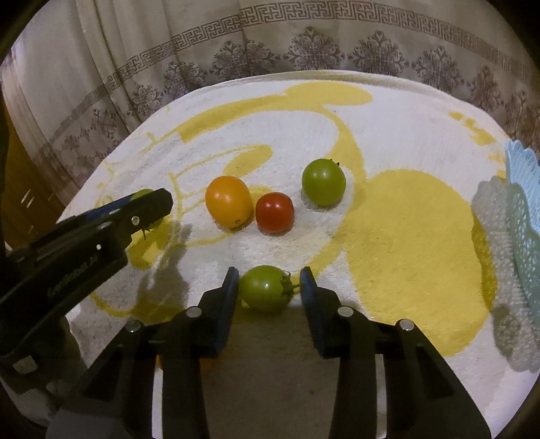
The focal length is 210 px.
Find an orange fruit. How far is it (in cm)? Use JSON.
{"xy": [227, 199], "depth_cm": 14.6}
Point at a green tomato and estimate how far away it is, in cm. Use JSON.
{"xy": [323, 177], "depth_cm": 13.9}
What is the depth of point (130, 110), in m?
0.458
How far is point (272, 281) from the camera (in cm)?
10.8
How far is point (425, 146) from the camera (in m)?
0.170
